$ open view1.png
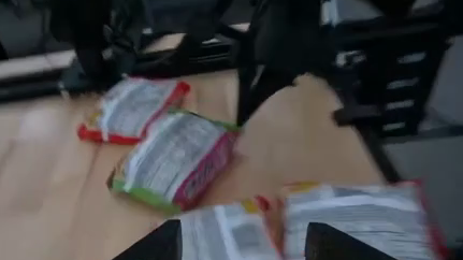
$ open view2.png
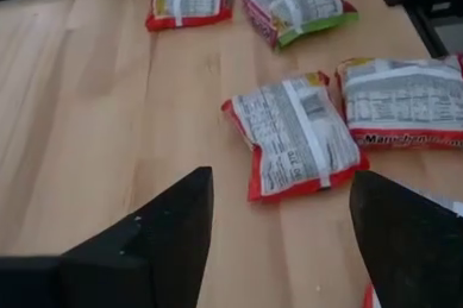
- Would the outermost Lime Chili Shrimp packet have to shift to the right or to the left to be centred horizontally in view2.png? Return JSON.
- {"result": "left"}
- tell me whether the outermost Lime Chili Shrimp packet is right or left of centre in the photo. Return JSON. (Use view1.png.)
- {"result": "left"}
